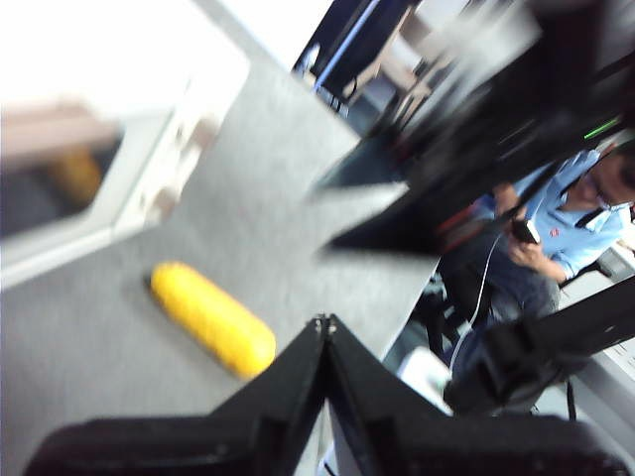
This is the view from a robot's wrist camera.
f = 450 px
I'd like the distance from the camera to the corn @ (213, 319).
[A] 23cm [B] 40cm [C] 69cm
B
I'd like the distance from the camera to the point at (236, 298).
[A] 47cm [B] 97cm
A
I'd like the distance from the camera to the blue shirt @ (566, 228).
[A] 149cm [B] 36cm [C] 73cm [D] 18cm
A
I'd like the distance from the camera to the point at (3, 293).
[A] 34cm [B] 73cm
A
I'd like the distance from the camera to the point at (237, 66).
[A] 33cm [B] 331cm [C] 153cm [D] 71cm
A
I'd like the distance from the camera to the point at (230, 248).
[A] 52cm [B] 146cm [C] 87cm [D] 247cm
A
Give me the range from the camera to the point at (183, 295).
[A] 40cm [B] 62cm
A
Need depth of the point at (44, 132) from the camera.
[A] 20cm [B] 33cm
A
